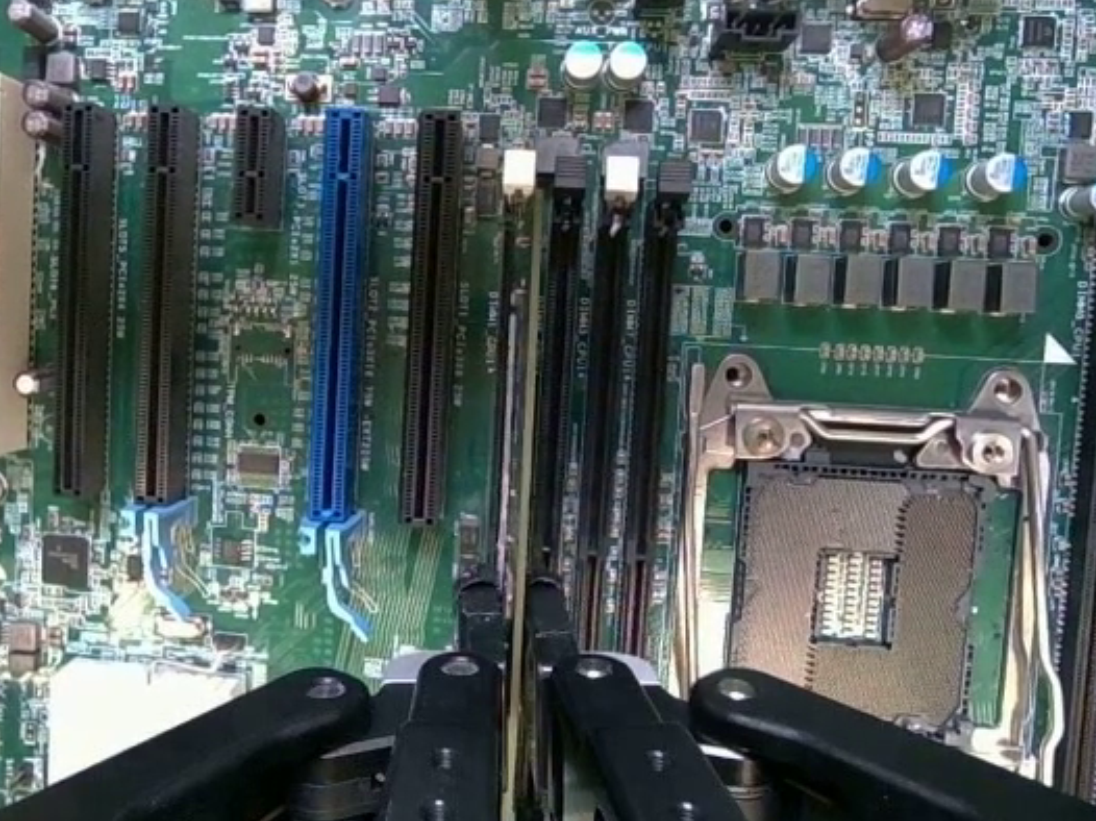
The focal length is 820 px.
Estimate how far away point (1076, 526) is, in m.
0.173
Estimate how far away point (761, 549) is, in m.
0.178
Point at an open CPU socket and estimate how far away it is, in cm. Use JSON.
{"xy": [861, 563], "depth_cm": 17.7}
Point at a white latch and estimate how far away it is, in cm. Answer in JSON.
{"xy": [517, 173], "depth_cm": 16.4}
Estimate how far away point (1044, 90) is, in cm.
17.0
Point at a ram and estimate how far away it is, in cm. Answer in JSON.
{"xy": [517, 405], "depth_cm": 18.3}
